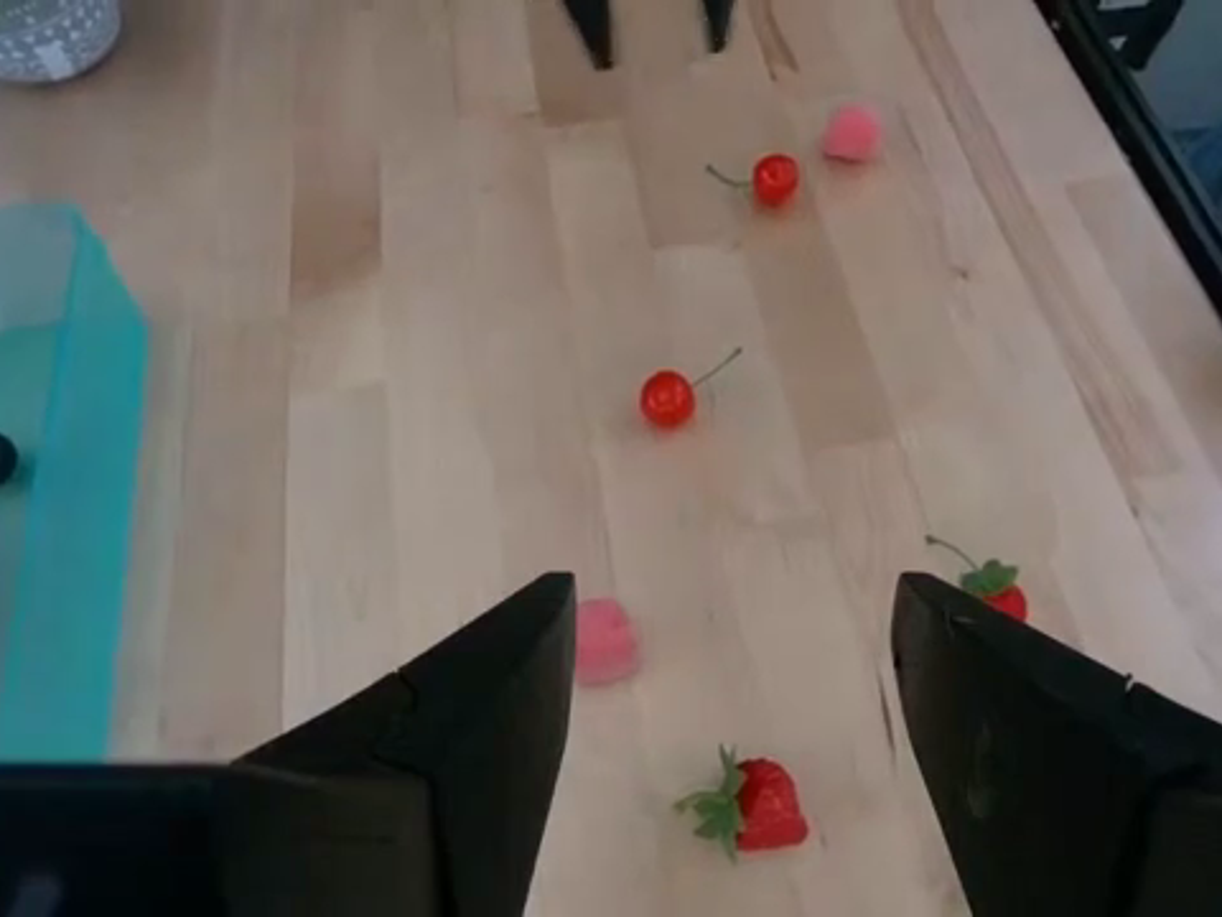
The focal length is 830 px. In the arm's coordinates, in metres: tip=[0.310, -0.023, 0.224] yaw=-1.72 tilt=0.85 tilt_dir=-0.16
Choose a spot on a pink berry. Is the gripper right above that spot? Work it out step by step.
Pink berry: pixel (602, 635)
Where the gripper would land: (692, 812)
Error right in the image ≈ -0.035 m
Error up in the image ≈ 0.062 m
Image right, in the arm's axes = (cos(yaw), sin(yaw)) = (cos(-1.72), sin(-1.72)) = (-0.149, -0.989)
Image up, in the arm's axes = (-sin(yaw), cos(yaw)) = (0.989, -0.149)
Move = error right × image right + error up × image up = -0.035 × (-0.149, -0.989) + 0.062 × (0.989, -0.149) = (0.067, 0.025) m
Target = tip + move = (0.310, -0.023) + (0.067, 0.025) = (0.377, 0.002) m
Distance to move = √(0.067² + 0.025²) = 0.072 m
Lined up (within 0.02 m)? 0.072 ≥ 0.02, so no
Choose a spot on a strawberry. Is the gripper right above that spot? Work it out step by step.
Strawberry: pixel (762, 801)
Where the gripper would land: (692, 812)
Error right in the image ≈ 0.025 m
Error up in the image ≈ 0.001 m
Image right, in the arm's axes = (cos(yaw), sin(yaw)) = (cos(-1.72), sin(-1.72)) = (-0.149, -0.989)
Image up, in the arm's axes = (-sin(yaw), cos(yaw)) = (0.989, -0.149)
Move = error right × image right + error up × image up = 0.025 × (-0.149, -0.989) + 0.001 × (0.989, -0.149) = (-0.003, -0.025) m
Target = tip + move = (0.310, -0.023) + (-0.003, -0.025) = (0.307, -0.048) m
Distance to move = √((-0.003)² + (-0.025)²) = 0.025 m
Lined up (within 0.02 m)? 0.025 ≥ 0.02, so no
